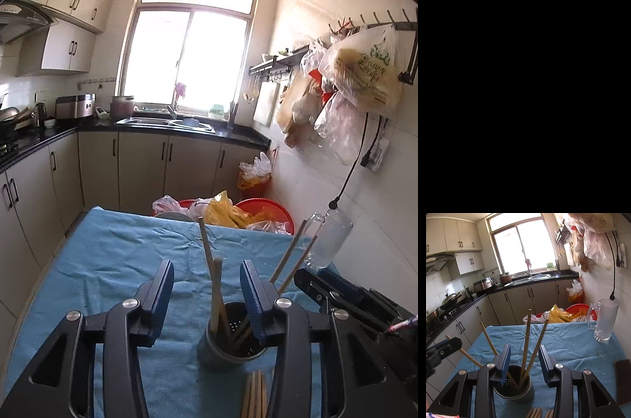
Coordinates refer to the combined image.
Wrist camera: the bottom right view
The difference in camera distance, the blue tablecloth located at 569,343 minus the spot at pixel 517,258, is -1.366 meters.
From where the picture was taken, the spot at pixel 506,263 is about 1.796 meters away.
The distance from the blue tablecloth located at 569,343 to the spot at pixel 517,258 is 1.902 meters.
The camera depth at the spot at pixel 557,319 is 0.720 meters.
